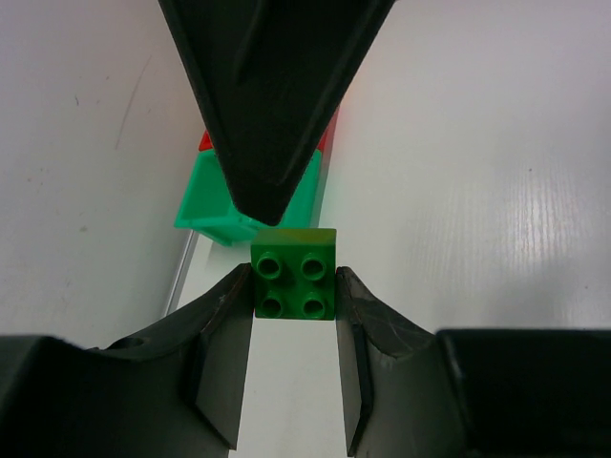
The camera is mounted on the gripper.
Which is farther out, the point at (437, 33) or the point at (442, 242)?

Looks like the point at (437, 33).

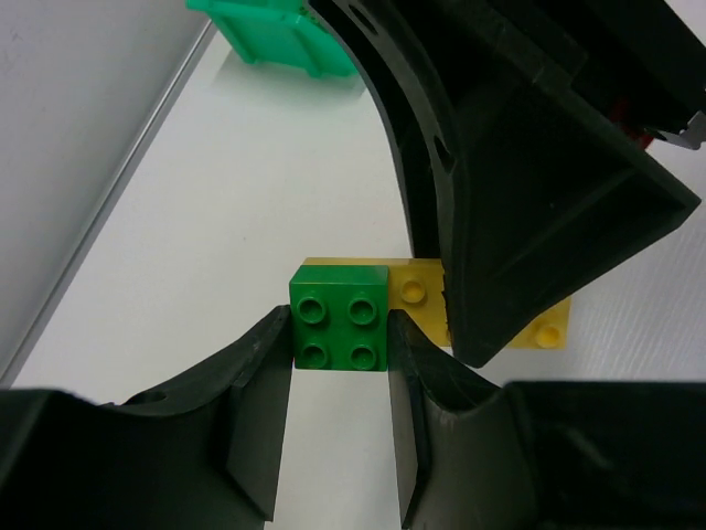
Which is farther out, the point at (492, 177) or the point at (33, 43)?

Looks like the point at (33, 43).

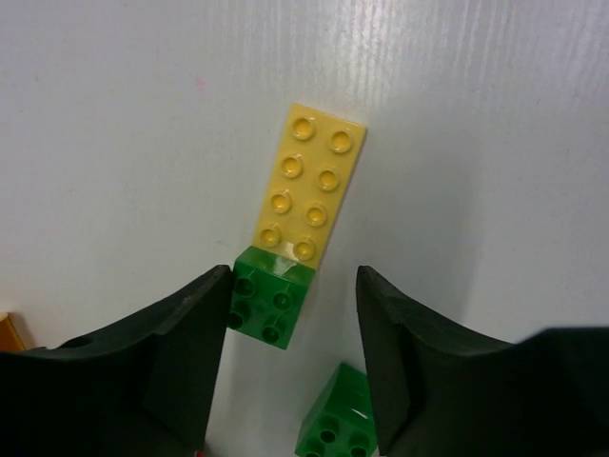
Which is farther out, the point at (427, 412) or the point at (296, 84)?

Looks like the point at (296, 84).

